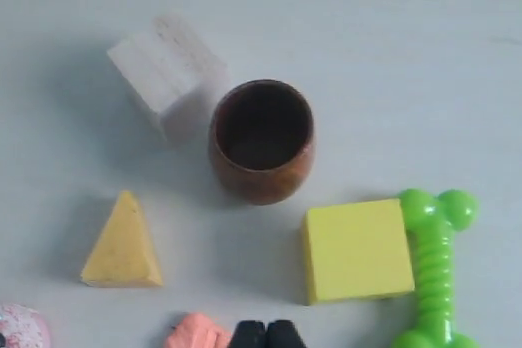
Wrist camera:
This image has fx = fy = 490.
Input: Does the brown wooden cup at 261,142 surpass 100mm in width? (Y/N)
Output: N
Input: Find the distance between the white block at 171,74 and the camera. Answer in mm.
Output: 320
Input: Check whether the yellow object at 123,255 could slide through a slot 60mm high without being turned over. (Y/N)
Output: Y
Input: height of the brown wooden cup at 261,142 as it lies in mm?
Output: 90
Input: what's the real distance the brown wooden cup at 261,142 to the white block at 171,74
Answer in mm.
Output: 81
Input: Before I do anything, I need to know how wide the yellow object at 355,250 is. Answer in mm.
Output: 65
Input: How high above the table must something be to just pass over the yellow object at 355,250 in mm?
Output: 59
